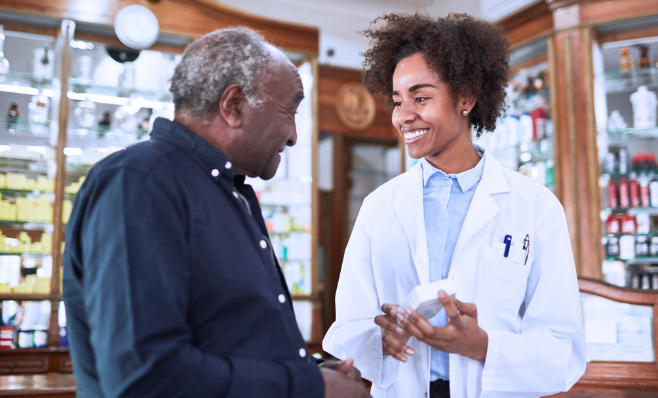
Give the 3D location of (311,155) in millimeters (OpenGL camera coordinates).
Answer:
(-155, 388, -5055)

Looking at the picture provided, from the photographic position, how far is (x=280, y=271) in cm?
123

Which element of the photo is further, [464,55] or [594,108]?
[594,108]

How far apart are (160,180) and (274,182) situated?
4117 mm

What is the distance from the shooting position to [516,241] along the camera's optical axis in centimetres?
152

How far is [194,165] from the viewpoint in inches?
41.5

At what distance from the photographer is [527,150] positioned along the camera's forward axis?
4.62 metres

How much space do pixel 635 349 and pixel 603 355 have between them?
159mm

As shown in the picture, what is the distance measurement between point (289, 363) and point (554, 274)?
817 millimetres

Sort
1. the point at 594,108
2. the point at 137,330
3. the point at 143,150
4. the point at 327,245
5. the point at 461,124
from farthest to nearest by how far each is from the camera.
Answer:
the point at 327,245 > the point at 594,108 > the point at 461,124 > the point at 143,150 > the point at 137,330

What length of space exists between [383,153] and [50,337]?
4.80 meters

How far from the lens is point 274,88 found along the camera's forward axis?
116 centimetres

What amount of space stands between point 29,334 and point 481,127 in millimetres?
3555

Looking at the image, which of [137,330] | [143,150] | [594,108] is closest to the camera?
[137,330]

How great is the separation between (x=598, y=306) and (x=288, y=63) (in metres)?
1.96

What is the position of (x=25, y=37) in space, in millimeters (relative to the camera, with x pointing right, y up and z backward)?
(-2305, 1229, -4316)

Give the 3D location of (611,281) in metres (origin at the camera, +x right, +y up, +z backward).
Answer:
(2.06, -0.60, -4.14)

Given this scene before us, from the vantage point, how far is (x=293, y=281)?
496 centimetres

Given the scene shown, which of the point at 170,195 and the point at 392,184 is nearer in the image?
the point at 170,195

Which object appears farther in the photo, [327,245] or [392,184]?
[327,245]

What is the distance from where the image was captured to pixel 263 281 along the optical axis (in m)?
1.03

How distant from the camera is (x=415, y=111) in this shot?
165 cm

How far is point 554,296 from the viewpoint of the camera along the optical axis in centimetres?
146
